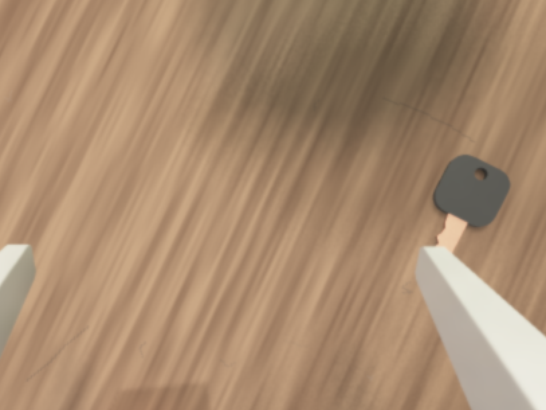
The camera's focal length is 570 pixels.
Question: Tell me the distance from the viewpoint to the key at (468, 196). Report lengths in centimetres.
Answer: approximately 18.3 cm

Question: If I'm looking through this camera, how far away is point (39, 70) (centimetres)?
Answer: approximately 19.4 cm

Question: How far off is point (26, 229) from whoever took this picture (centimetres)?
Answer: approximately 18.8 cm

